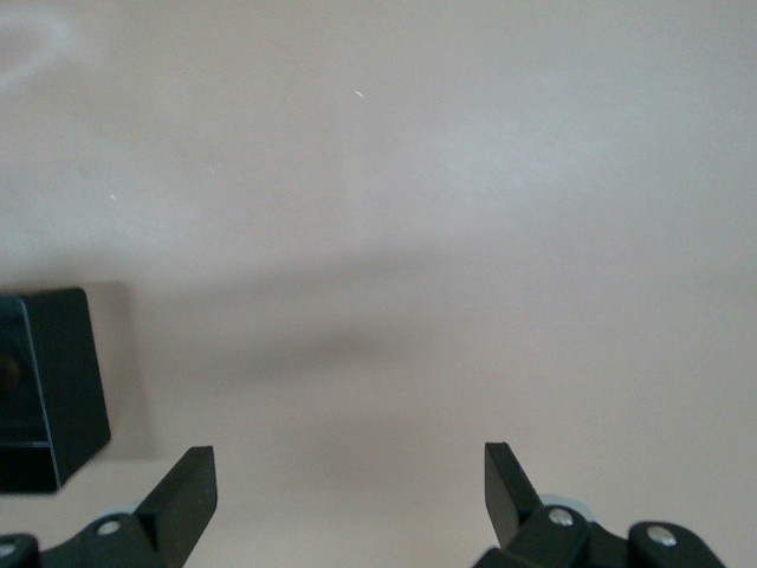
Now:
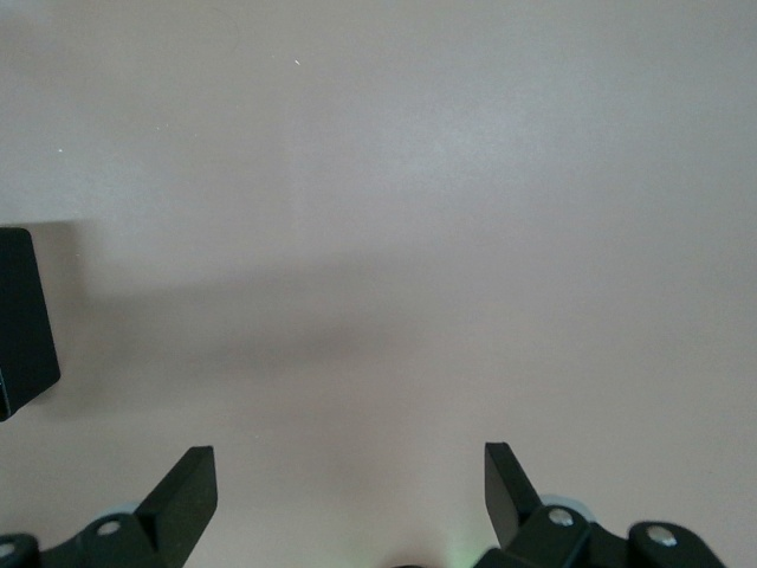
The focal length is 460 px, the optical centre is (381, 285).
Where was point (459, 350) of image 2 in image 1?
[542, 411]
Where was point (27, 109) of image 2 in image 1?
[81, 156]
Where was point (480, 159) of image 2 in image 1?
[567, 196]
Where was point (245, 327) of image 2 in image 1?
[302, 382]
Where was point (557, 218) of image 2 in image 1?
[659, 261]
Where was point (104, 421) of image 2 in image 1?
[155, 478]
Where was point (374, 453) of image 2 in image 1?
[444, 522]
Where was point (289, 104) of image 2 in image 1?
[350, 141]
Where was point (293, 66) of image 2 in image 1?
[355, 100]
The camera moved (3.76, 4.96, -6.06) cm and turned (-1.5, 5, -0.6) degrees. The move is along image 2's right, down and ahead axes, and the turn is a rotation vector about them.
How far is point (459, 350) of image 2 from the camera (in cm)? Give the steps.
Match in image 1: (542, 411)
Lens distortion: small
Corrected for the turn = (542, 411) rotated by (1.5, -5, 0.6) degrees = (496, 396)
Shift in y = 396 − 350 = 46 px
Pixels from centre = 396 − 285 = 111 px
Depth = (focal length × move down − pixels from centre × move ahead) ÷ shift = (460 × 4.96 − 111 × (-6.06)) ÷ 46 = (2281.6 − (-672.66)) ÷ 46 = 2954.26 ÷ 46 = 64.2 cm
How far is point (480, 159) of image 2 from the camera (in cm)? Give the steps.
Match in image 1: (567, 196)
Lens distortion: small
Corrected for the turn = (567, 196) rotated by (1.5, -5, 0.6) degrees = (524, 188)
Shift in x = 524 − 480 = 44 px
Pixels from centre = 524 − 381 = 143 px
Depth = (focal length × move right − pixels from centre × move ahead) ÷ shift = (460 × 3.76 − 143 × (-6.06)) ÷ 44 = (1729.6 − (-866.58)) ÷ 44 = 2596.18 ÷ 44 = 59.0 cm
